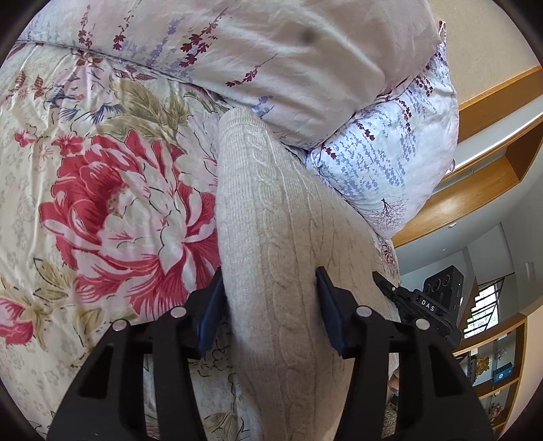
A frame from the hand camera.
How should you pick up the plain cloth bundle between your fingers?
Close your fingers on a thick fold of it and lift slowly so that it doesn't slip or drag the other fabric along.

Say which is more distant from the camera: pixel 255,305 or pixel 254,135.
pixel 254,135

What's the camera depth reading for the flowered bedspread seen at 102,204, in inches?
3.2

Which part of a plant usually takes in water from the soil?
The roots

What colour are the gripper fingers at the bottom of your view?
Black

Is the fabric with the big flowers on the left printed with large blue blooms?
No, the large blooms on that fabric are red or pinkish-red.

